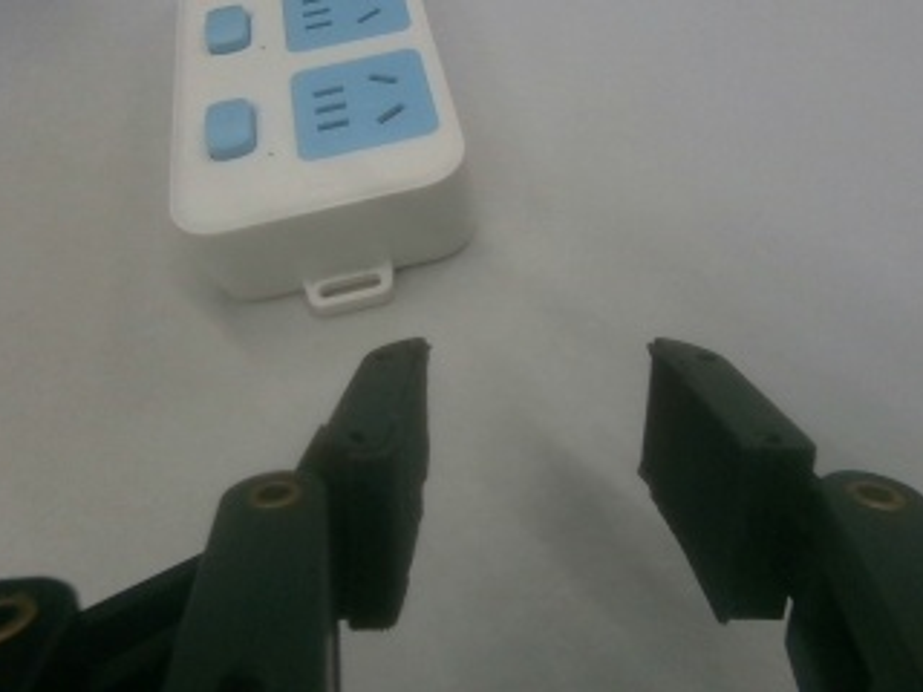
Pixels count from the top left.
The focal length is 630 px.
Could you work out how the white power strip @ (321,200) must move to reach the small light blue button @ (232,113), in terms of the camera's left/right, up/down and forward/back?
1.0 inches left, then 1.0 inches up, then 0.5 inches forward.
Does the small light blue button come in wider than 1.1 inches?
No.
